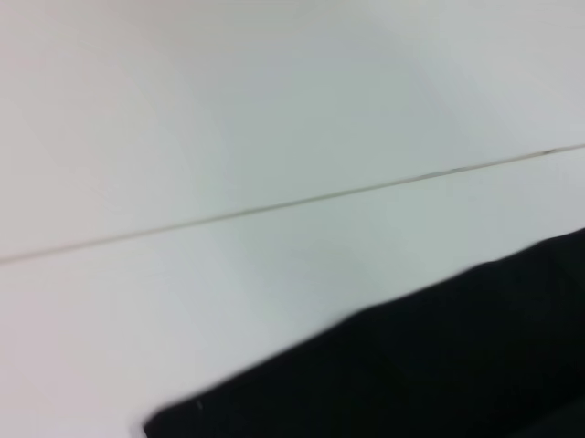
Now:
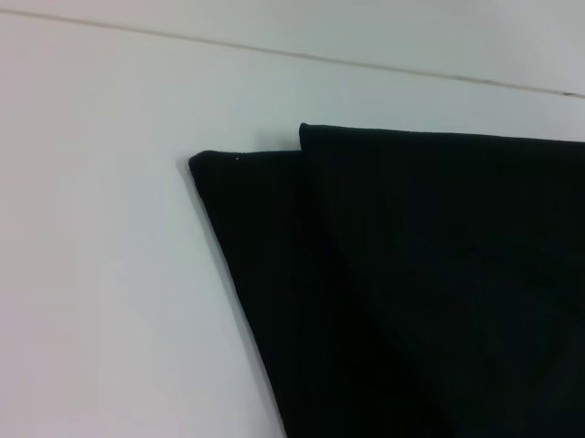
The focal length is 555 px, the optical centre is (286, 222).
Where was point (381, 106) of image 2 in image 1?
[343, 244]
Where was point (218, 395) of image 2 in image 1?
out of view
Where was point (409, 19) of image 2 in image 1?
[357, 122]
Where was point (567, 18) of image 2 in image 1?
[529, 56]
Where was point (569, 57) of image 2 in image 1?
[540, 105]
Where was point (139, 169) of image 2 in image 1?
out of view
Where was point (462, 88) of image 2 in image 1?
[429, 187]
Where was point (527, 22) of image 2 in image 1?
[487, 77]
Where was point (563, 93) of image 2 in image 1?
[543, 152]
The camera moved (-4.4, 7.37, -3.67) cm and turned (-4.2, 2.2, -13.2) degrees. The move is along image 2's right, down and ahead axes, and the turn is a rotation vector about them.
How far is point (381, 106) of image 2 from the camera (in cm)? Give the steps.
In image 1: (343, 244)
Lens distortion: small
With the camera's turn undone = (343, 244) rotated by (4.2, -2.2, 13.2) degrees = (320, 214)
Shift in y = 214 − 106 = 108 px
Pixels from centre = 214 − 222 = -8 px
Depth = (focal length × move down − pixels from centre × move ahead) ÷ shift = (555 × 7.37 − (-8) × (-3.67)) ÷ 108 = (4090.35 − 29.36) ÷ 108 = 4060.99 ÷ 108 = 37.6 cm
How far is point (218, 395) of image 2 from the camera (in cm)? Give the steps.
In image 1: out of view, so can't triangulate
Depth ≈ 20.7 cm
